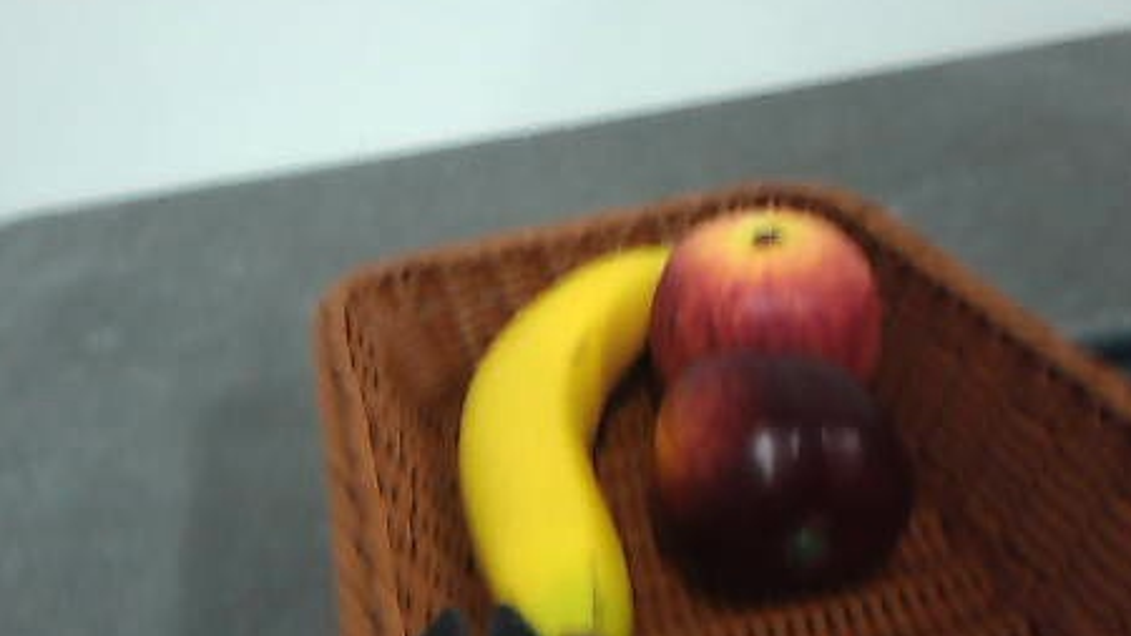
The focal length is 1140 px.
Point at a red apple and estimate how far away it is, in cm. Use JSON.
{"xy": [765, 277], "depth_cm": 32.5}
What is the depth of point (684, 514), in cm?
28.9
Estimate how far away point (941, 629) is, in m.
0.288
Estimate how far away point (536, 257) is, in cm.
40.5
